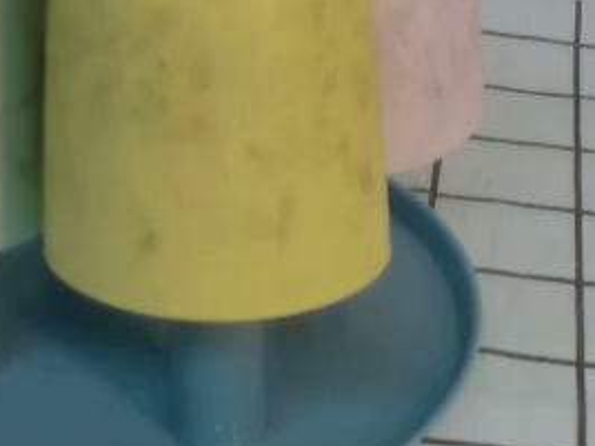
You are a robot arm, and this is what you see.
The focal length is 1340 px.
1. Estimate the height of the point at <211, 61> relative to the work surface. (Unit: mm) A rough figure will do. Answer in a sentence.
It's 113 millimetres up.
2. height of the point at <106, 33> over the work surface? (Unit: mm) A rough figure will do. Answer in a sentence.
It's 117 millimetres up.
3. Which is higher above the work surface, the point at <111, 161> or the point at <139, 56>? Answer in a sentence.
It's the point at <139, 56>.
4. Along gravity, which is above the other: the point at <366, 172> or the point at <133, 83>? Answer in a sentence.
The point at <133, 83> is higher.
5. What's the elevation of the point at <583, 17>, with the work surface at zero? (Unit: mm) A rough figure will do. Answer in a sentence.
Its height is 0 millimetres.
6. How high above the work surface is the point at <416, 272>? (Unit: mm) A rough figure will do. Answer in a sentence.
Its height is 0 millimetres.
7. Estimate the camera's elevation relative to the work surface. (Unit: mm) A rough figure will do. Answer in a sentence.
It's 240 millimetres up.
